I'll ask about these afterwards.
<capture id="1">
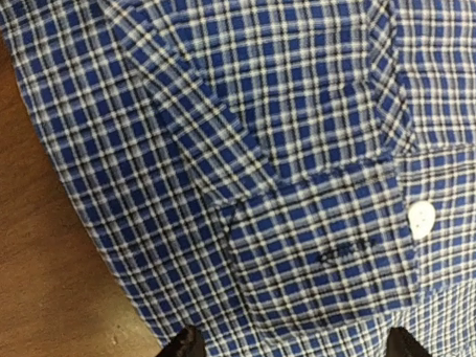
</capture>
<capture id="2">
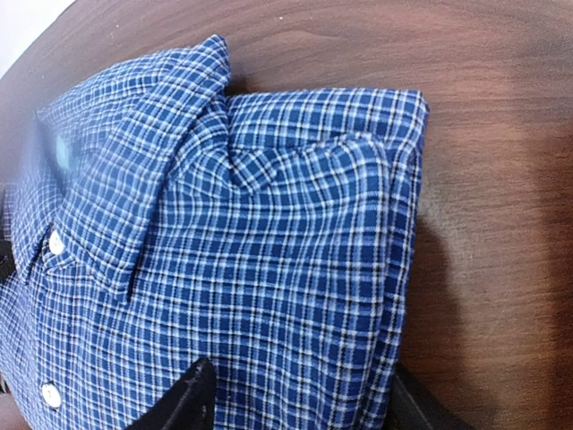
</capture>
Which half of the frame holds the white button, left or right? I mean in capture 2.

left

